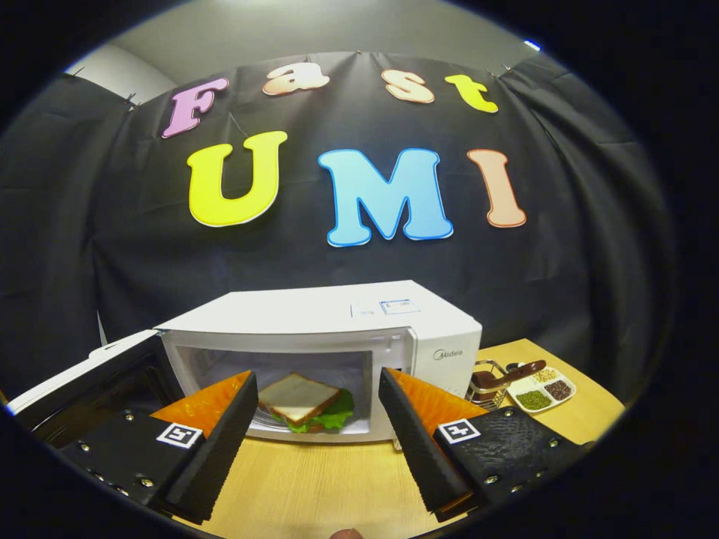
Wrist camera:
Q: Is the separation between the spot at pixel (442,373) and the camera under 500 millimeters?
A. Yes B. No
A: A
Q: Which is at a greater distance from the camera, the sandwich at (303,402) or the spot at pixel (222,428)?
A. the spot at pixel (222,428) B. the sandwich at (303,402)
A: B
Q: i need the depth for the spot at pixel (344,393)
A. 346 millimeters B. 724 millimeters C. 79 millimeters D. 165 millimeters
A: A
Q: What's the range from the camera to the spot at pixel (243,288)?
A. 584 millimeters B. 1192 millimeters
A: A
